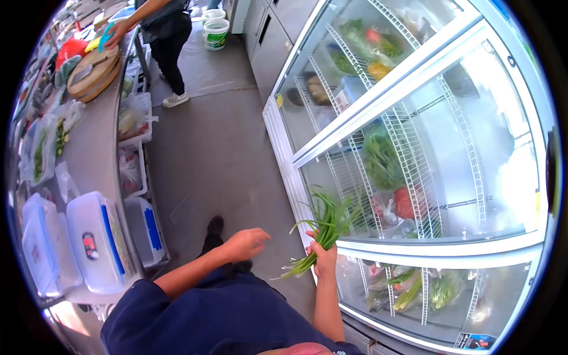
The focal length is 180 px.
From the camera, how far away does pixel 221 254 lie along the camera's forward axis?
399mm

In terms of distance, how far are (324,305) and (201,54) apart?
240.4cm

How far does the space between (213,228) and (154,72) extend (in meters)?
1.769

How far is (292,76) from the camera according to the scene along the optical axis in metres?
1.118

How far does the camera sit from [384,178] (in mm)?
759

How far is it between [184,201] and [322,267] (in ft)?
4.171

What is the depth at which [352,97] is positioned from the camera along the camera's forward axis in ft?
2.427

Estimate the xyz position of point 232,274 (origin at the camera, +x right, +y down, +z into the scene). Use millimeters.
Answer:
(-156, 316, 487)

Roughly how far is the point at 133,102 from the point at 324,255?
1423mm

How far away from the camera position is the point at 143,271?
510mm

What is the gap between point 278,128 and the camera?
1354 mm

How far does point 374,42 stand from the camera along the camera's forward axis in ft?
1.999

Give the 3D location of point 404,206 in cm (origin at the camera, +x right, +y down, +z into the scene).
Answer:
(64.1, 18.0, 79.4)

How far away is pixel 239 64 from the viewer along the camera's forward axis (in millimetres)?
1820

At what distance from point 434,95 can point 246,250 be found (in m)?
1.088

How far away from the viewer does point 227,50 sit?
1.760m

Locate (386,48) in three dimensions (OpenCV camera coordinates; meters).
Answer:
(0.504, -0.603, 0.622)

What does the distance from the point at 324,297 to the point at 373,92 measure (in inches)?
27.21
